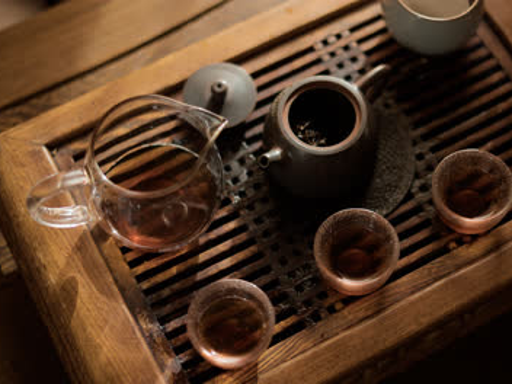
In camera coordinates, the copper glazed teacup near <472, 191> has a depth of 0.576 meters.
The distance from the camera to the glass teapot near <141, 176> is 0.564 meters.
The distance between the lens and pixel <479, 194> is 0.574 meters.
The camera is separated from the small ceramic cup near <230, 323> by 0.553 meters.
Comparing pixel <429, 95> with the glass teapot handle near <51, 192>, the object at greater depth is pixel <429, 95>.
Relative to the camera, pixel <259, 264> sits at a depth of 0.571 meters.
